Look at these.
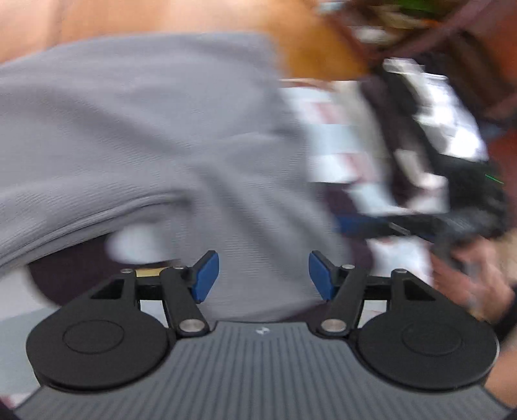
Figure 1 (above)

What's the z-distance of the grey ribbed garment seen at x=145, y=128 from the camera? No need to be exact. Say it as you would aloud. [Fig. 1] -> two hundred eleven millimetres
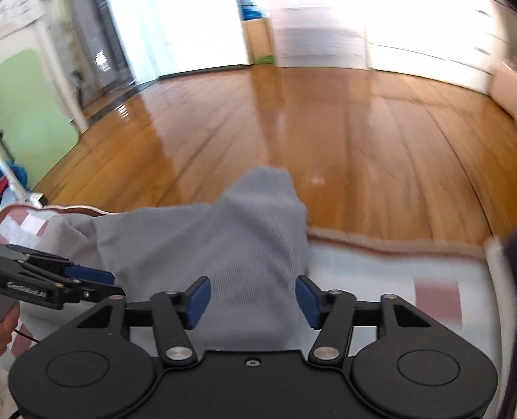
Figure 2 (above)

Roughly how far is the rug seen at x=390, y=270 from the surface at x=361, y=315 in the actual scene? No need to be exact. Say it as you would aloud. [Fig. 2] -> one hundred eighty-four millimetres
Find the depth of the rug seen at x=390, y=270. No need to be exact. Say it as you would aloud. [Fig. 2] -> two hundred thirty-four millimetres
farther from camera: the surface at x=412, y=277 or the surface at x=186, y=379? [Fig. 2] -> the surface at x=412, y=277
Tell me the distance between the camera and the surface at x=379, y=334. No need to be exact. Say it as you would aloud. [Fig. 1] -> fifty-four millimetres
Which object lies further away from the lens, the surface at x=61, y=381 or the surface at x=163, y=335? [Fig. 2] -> the surface at x=163, y=335
